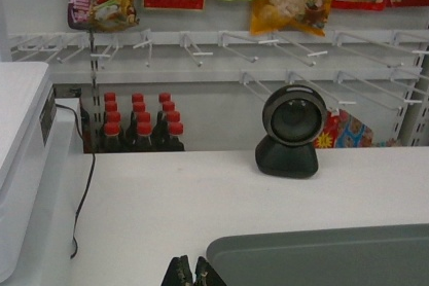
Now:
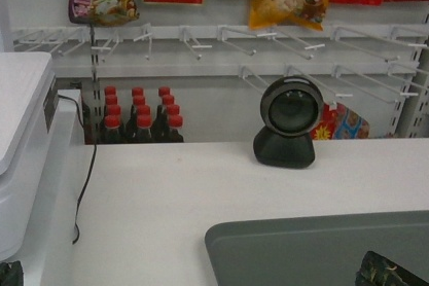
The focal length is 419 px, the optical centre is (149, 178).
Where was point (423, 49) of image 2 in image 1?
[426, 55]
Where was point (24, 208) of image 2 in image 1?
[18, 229]
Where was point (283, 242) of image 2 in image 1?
[287, 256]
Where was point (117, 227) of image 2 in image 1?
[117, 241]
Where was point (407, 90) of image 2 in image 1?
[410, 96]
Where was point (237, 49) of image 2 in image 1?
[238, 55]
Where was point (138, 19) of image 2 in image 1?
[138, 24]
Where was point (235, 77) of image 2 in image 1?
[236, 83]
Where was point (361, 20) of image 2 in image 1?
[363, 25]
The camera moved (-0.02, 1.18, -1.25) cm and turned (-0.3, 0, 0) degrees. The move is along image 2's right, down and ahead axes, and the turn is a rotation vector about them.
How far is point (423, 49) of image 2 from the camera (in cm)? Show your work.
In image 1: (426, 55)
Lens distortion: small
Without the rotation = (426, 55) rotated by (0.3, 0, 0) degrees = (426, 53)
Shift in y = 53 - 49 = 4 px, too small to triangulate
Depth by eye ≈ 113.3 cm
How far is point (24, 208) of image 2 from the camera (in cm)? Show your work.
In image 1: (18, 229)
Lens distortion: small
Without the rotation = (18, 229) rotated by (0.3, 0, 0) degrees = (18, 227)
Shift in y = 227 - 208 = 19 px
Pixels from centre = 227 - 178 = 49 px
Depth = (focal length · move down - pixels from centre · move ahead) / shift = (419 · 1.18 - 49 · (-1.25)) / 19 = (494.42 - (-61.25)) / 19 = 555.67 / 19 = 29.2 cm
